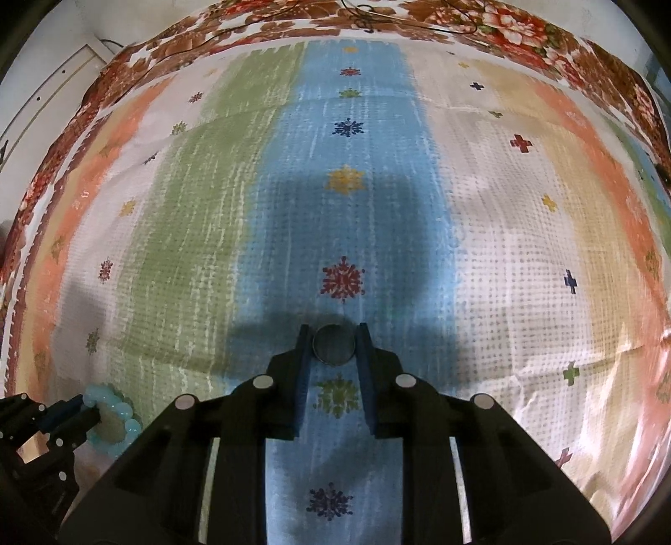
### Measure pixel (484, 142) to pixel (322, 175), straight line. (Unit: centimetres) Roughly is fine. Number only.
13

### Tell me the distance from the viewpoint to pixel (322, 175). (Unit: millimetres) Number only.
153

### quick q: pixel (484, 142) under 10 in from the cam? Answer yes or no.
Yes

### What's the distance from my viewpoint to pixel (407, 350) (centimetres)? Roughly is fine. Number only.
11

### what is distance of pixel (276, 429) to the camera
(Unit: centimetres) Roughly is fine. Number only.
7

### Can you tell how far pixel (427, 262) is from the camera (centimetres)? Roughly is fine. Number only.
13

